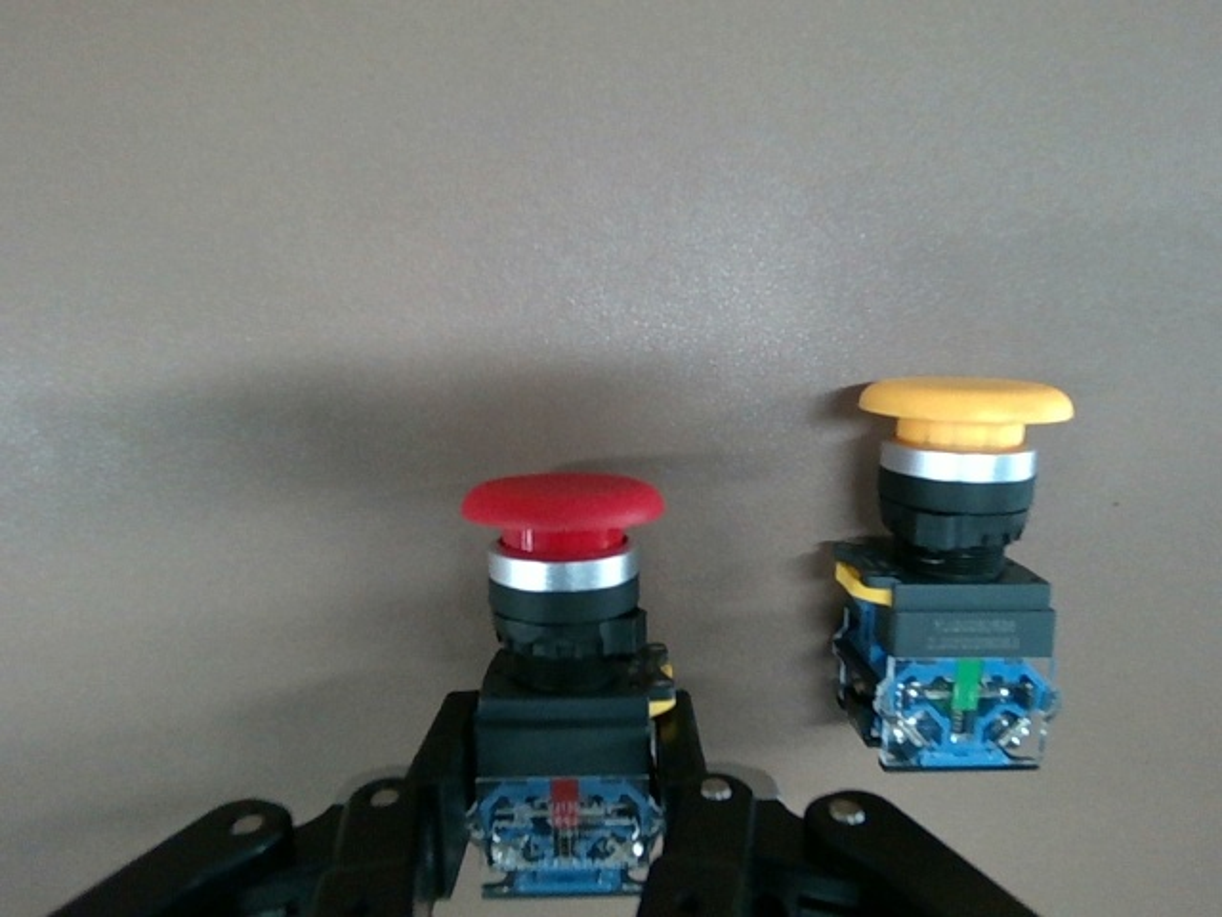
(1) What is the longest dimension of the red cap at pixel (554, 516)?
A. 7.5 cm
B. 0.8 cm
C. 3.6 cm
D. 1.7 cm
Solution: C
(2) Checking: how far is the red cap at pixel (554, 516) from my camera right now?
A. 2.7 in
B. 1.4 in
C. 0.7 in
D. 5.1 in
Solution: D
